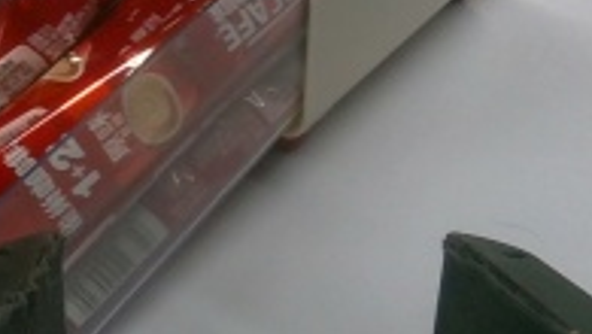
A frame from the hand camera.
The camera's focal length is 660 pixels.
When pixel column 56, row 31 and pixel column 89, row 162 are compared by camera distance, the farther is pixel column 56, row 31.
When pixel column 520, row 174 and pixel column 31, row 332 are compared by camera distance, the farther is pixel column 520, row 174.
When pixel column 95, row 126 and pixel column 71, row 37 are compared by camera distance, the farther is pixel column 71, row 37.
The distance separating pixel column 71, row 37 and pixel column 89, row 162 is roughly 5.9 cm.
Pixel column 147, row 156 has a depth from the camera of 14.4 cm.
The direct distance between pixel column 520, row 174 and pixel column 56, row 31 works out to 14.7 cm.
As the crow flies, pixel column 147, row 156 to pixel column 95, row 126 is 1.5 cm.
